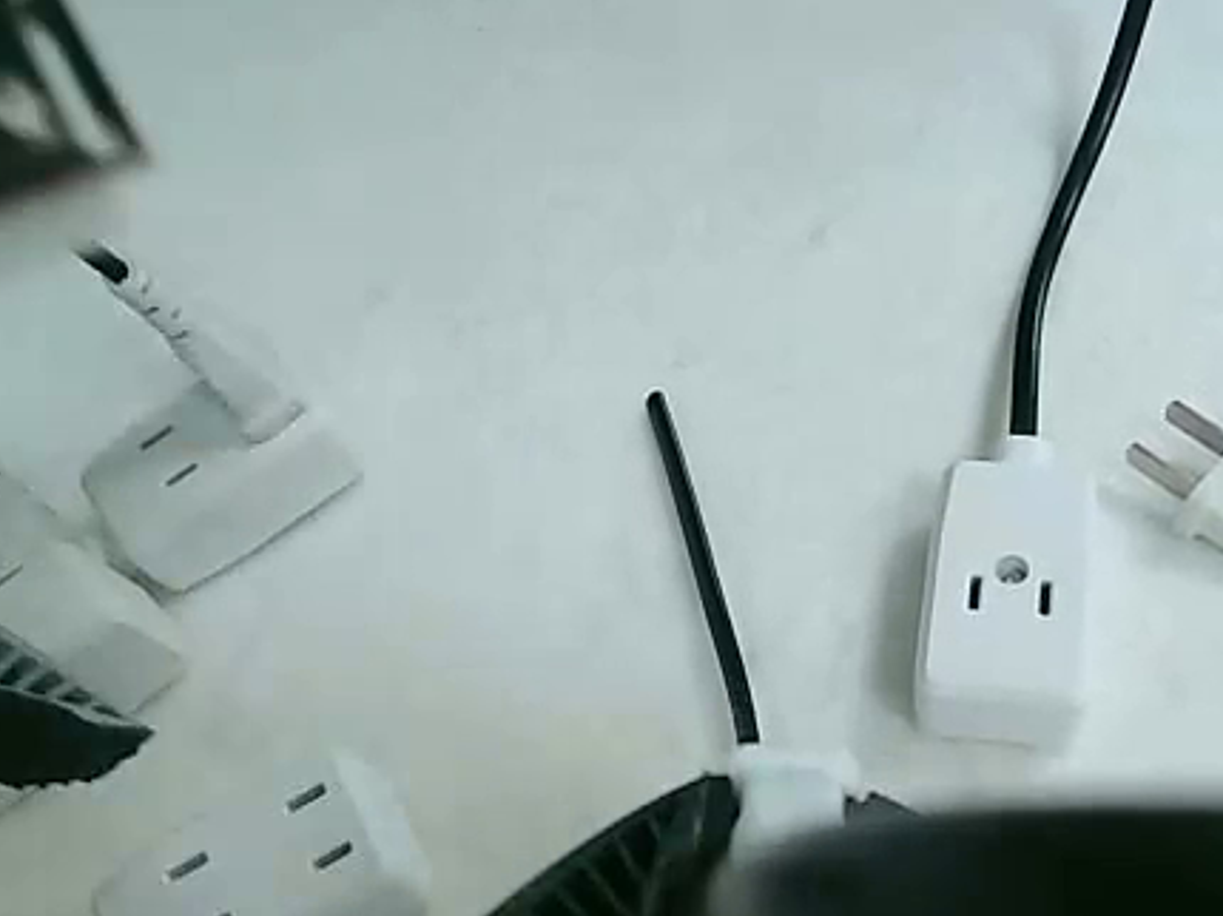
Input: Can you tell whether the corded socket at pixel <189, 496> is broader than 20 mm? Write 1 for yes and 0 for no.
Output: 1
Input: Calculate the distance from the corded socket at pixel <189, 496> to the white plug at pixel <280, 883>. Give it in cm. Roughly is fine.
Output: 8 cm.
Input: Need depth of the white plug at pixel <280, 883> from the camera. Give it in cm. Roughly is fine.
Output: 22 cm.
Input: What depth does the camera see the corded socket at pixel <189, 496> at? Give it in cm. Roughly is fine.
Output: 24 cm.
